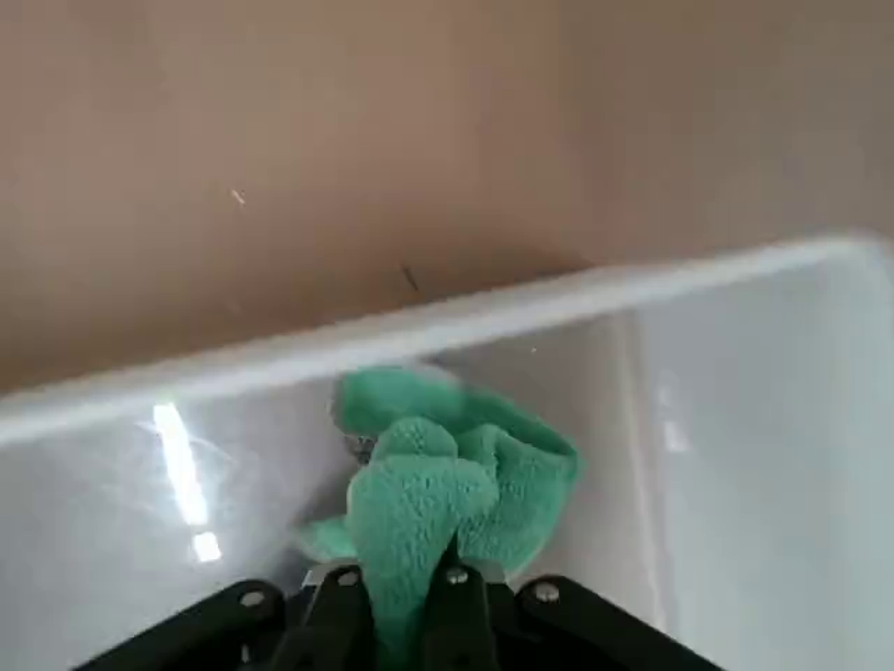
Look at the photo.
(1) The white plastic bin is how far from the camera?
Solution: 0.219 meters.
